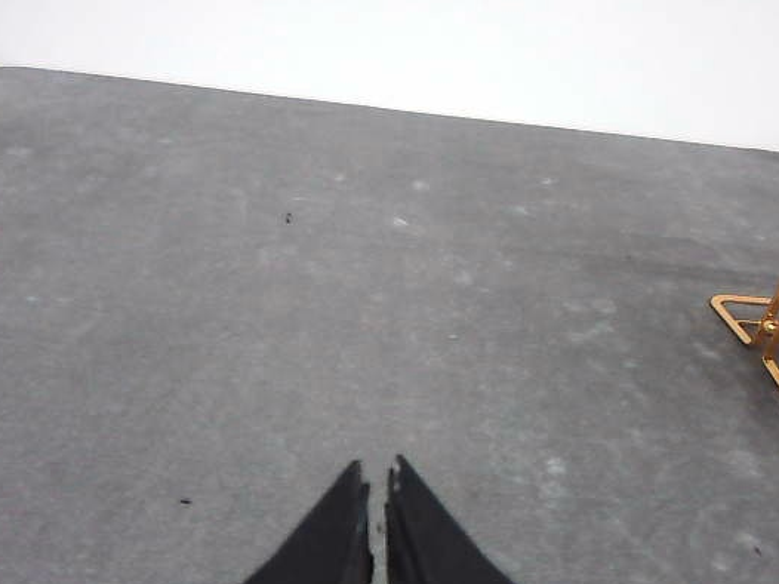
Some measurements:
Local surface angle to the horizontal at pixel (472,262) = 0°
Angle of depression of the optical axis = 31°
